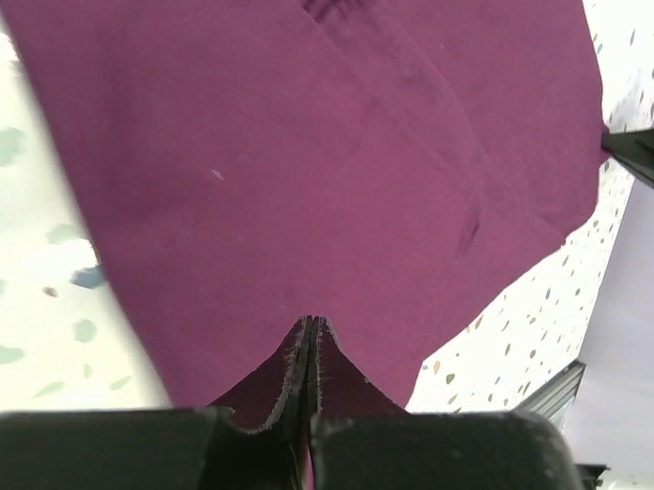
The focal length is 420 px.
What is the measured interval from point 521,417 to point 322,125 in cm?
21.5

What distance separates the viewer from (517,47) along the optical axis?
33.9cm

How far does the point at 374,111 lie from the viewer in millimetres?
250

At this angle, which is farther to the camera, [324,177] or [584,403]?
[584,403]

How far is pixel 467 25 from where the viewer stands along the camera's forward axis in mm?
291

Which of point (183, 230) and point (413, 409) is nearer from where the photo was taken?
point (183, 230)

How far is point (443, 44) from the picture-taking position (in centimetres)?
28.1

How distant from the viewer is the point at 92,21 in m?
0.159

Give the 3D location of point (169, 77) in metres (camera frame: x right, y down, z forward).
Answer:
(-0.068, -0.072, 0.182)

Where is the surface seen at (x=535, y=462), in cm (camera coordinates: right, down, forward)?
(1.6, 1.6, 3.1)

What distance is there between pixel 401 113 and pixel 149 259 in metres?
0.172

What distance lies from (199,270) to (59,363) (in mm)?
75

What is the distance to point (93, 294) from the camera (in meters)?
0.192

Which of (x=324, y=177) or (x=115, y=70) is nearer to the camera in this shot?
(x=115, y=70)

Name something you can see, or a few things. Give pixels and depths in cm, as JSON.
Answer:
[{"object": "cloth", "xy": [309, 152], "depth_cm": 23.0}]

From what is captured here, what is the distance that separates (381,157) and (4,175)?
18.8 centimetres

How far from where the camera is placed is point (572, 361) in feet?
2.455

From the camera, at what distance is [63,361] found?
19.3 cm
